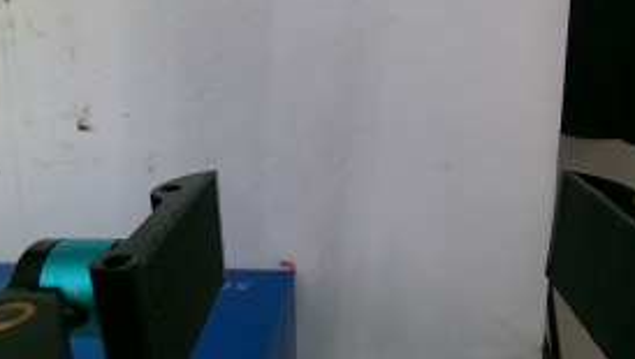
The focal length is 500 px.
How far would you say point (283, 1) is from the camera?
10.56 inches

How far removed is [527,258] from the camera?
27.8 centimetres

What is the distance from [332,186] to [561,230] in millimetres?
169

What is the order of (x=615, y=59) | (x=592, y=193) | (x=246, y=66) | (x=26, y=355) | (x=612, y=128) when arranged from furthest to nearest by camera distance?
(x=612, y=128) > (x=615, y=59) > (x=246, y=66) > (x=592, y=193) > (x=26, y=355)

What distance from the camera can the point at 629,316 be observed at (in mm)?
83

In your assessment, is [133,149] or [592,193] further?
[133,149]

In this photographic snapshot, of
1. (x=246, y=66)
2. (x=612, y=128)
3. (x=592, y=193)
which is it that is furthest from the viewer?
(x=612, y=128)

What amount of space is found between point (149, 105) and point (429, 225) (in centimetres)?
16.9

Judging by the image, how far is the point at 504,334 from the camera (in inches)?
11.22

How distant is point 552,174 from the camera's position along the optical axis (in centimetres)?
27.2

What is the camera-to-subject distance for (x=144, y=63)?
27.7cm

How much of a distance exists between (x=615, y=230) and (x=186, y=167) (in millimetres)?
233

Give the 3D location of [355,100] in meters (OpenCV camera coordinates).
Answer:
(0.021, -0.043, 0.273)

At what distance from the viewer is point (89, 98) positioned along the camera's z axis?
281mm

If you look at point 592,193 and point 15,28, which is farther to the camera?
point 15,28

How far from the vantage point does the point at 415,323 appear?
28.7 cm

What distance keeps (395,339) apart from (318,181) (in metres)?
0.103

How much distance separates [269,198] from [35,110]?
0.138 m

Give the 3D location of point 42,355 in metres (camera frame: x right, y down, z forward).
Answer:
(-0.034, 0.022, 0.063)

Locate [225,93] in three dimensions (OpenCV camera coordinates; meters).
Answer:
(-0.049, -0.046, 0.276)

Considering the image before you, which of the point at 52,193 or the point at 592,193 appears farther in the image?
the point at 52,193

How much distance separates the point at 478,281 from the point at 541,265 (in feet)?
0.120

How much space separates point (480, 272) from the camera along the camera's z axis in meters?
0.281
